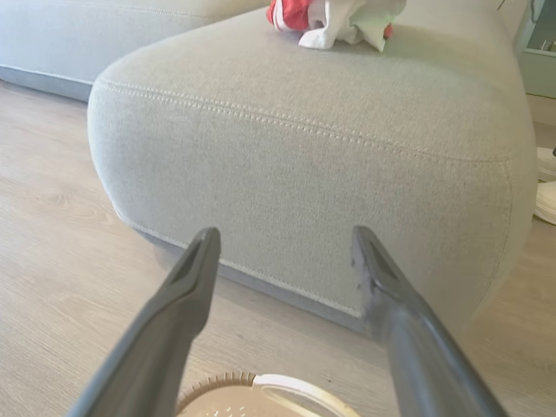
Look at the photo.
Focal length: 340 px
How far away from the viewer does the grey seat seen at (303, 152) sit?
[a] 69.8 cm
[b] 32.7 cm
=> b
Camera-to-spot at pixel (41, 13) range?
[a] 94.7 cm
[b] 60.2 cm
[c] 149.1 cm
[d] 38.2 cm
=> a
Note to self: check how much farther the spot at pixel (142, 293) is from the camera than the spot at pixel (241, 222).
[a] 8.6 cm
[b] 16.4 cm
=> b
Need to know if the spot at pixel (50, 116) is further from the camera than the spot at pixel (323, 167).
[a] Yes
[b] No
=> a
